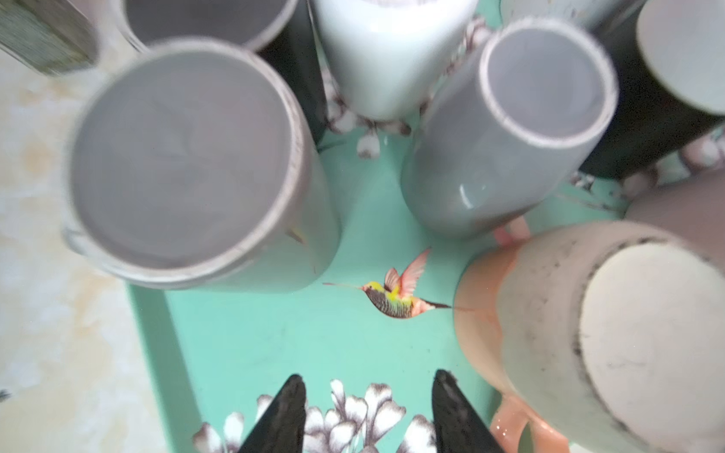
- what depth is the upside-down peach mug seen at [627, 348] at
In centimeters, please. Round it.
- ~10 centimeters.
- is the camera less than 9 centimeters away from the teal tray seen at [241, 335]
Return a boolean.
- False
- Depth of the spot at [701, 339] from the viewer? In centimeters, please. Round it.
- ~10 centimeters.
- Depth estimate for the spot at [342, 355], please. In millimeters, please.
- ~185 millimeters.
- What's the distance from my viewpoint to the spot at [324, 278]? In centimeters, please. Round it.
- ~19 centimeters.
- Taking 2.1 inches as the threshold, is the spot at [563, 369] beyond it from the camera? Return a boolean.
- True
